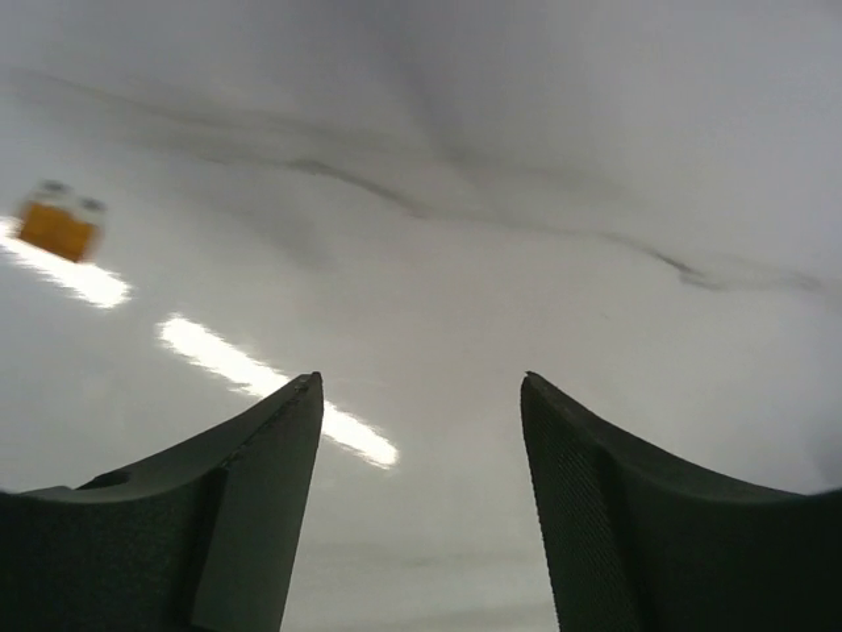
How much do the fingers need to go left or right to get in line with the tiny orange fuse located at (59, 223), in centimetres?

Left by 10.1 centimetres

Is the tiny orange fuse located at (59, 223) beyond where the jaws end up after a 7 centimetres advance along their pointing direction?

No

